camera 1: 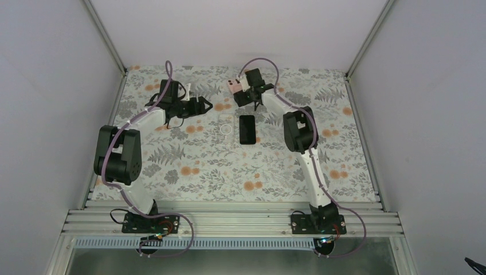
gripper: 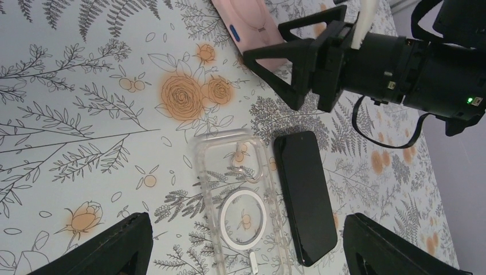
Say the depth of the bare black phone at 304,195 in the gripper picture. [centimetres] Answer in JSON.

{"estimate_cm": 28.2}

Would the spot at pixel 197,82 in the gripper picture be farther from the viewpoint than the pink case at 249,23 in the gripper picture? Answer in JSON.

{"estimate": false}

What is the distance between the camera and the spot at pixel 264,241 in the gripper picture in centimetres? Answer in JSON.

{"estimate_cm": 24.6}

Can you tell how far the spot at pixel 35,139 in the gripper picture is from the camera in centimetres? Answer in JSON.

{"estimate_cm": 15.2}

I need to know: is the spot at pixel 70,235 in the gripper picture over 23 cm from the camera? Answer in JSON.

{"estimate": false}

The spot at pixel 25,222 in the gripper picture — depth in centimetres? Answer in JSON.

{"estimate_cm": 14.2}

